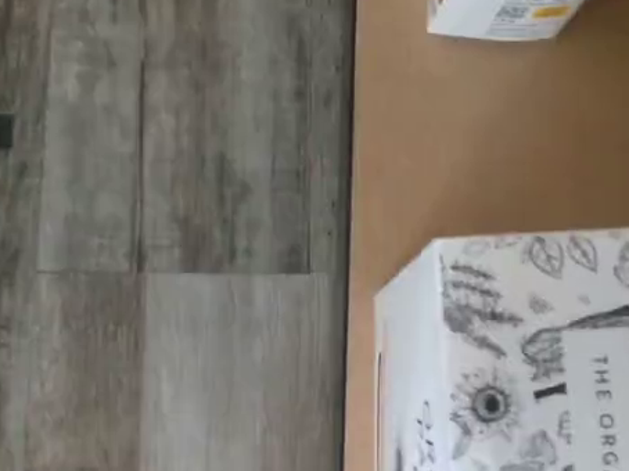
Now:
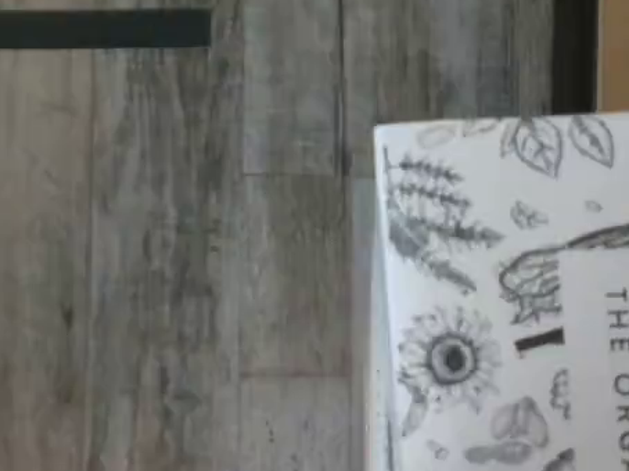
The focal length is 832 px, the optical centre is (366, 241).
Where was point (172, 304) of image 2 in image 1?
out of view
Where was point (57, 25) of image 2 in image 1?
out of view
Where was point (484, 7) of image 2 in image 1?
[278, 114]
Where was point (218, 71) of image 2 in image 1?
[17, 172]
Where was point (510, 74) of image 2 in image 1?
[303, 176]
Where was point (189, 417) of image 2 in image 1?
out of view
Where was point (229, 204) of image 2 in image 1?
[22, 300]
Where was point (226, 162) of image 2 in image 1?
[21, 259]
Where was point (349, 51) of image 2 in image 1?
[148, 154]
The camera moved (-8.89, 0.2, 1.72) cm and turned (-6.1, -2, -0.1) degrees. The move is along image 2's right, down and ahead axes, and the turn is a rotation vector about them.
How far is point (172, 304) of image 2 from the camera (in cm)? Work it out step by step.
Same point in image 1: out of view, so can't triangulate
Depth by eye ~ 40.2 cm
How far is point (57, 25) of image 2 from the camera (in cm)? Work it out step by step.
Same point in image 1: out of view, so can't triangulate
Depth by eye ~ 40.7 cm
